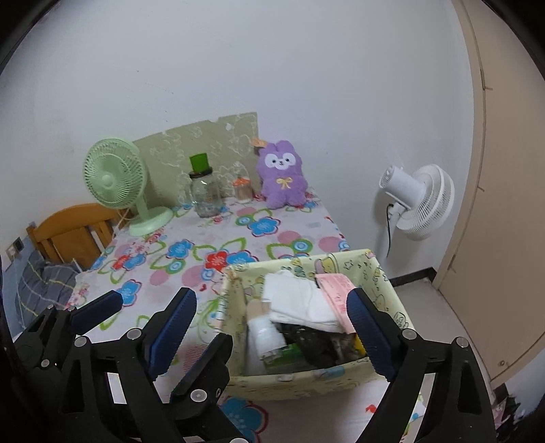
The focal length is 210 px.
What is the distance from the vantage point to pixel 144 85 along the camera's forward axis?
482 millimetres

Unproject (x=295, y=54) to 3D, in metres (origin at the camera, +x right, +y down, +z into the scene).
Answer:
(0.080, -0.576, 0.485)

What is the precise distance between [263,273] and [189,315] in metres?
0.172

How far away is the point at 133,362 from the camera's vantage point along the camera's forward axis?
0.055 meters

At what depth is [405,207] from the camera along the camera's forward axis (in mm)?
626

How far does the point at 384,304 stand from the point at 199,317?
10.98 inches

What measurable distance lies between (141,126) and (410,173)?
1069mm

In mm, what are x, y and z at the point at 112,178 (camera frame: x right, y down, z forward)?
(-419, -147, 427)

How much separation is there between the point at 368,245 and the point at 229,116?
0.800 m

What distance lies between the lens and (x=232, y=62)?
1.604ft

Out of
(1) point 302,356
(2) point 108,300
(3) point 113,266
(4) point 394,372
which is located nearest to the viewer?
(4) point 394,372

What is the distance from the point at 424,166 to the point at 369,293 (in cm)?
65.9

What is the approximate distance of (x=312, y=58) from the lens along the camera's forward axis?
49.5 cm

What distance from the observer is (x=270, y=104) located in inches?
22.92

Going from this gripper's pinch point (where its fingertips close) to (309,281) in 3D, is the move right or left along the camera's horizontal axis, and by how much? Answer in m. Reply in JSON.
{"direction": "right", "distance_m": 0.045}

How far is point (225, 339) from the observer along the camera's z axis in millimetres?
103

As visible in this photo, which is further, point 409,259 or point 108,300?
point 409,259

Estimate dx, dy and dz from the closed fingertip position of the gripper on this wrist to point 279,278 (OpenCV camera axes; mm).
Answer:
(9, 13, 99)

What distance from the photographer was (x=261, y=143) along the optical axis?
0.632 m

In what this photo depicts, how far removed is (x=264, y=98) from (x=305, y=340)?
0.661 m

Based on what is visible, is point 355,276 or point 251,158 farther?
point 251,158

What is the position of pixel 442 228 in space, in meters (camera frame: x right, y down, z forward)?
(0.991, -0.030, 0.914)

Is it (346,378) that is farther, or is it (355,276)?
(355,276)

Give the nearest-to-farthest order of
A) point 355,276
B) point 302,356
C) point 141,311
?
point 302,356 < point 355,276 < point 141,311

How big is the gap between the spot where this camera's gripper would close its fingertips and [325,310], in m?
0.103

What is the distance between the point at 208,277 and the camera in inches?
15.61

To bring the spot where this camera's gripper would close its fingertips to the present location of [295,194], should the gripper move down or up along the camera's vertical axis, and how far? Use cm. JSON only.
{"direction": "up", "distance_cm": 14.9}
